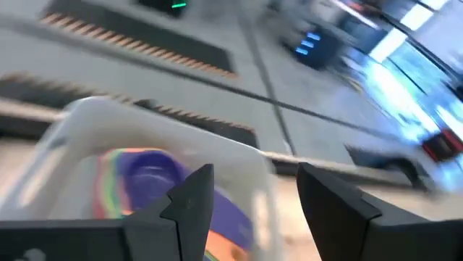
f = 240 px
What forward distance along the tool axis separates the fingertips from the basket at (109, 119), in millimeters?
Around 131 mm to go.

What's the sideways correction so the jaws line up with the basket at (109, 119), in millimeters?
Close to 137 mm to the left.

